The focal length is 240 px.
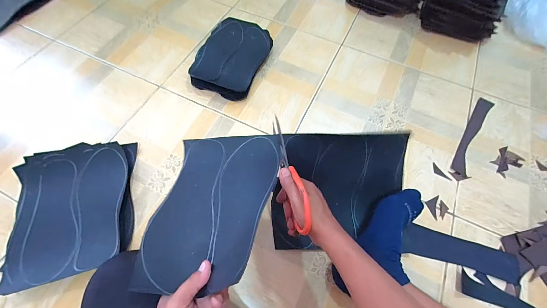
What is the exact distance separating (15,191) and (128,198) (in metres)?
0.246

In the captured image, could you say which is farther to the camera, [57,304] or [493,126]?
[493,126]

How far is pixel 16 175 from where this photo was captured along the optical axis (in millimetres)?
532

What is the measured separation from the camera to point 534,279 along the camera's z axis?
0.472 metres

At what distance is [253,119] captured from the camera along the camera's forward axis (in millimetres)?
631

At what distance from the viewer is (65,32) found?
746 millimetres

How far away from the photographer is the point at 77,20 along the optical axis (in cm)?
77.0

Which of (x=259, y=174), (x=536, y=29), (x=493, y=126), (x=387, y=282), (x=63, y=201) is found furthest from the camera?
(x=536, y=29)

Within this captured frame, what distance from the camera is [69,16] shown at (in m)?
0.777

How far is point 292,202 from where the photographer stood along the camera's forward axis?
0.367 m

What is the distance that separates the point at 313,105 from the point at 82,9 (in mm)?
830

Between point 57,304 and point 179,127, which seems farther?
point 179,127

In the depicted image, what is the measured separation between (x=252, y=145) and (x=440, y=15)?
0.778m

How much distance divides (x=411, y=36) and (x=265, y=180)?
2.438 feet

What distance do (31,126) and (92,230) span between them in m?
0.358

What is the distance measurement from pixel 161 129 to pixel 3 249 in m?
0.376

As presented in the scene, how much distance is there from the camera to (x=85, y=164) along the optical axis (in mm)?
530

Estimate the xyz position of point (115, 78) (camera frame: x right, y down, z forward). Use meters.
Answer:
(-0.444, -0.213, 0.680)

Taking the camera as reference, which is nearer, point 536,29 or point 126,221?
point 126,221

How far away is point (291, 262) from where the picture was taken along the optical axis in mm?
481

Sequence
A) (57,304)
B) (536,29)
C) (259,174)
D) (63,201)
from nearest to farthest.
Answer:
(259,174), (57,304), (63,201), (536,29)

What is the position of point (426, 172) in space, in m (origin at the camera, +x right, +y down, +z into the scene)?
(0.366, 0.044, 0.577)

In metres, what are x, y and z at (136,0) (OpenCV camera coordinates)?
(-0.455, -0.508, 0.801)
